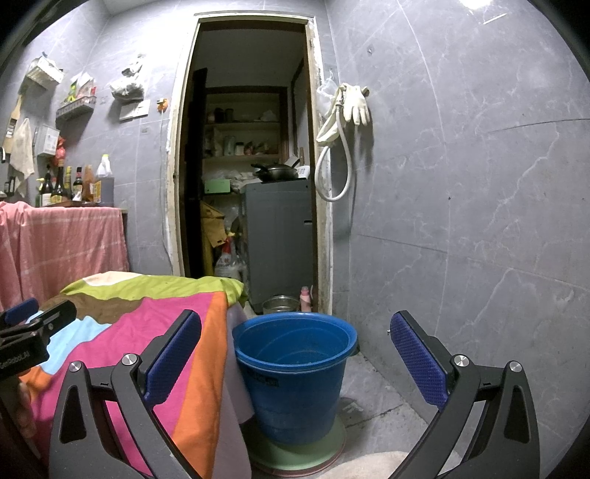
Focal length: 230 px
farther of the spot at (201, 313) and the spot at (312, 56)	the spot at (312, 56)
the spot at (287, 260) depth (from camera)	1410mm
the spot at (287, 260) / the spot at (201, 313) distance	1060mm
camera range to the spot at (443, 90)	396mm
